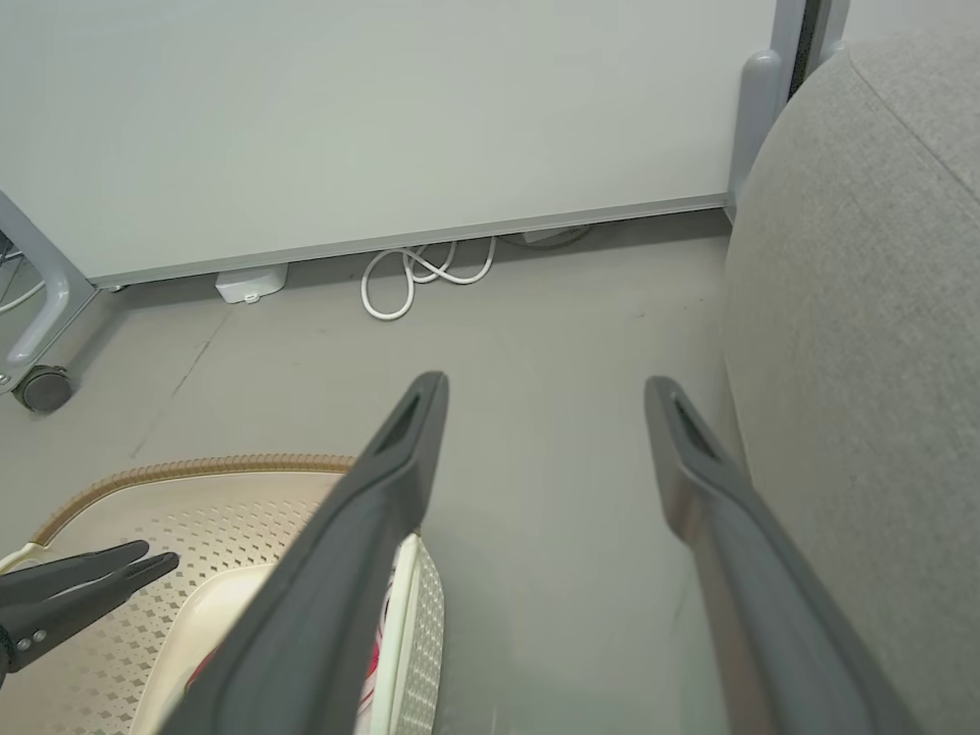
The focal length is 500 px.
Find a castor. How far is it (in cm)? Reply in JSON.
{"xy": [44, 388], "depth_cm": 63.5}
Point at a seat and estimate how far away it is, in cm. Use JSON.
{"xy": [972, 358], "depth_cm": 14.6}
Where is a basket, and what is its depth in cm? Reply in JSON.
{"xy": [207, 468], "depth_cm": 35.6}
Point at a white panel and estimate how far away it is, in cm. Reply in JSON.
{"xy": [359, 123], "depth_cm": 55.6}
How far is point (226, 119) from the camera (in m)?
0.546
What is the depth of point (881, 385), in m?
0.179
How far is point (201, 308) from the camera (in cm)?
75.4
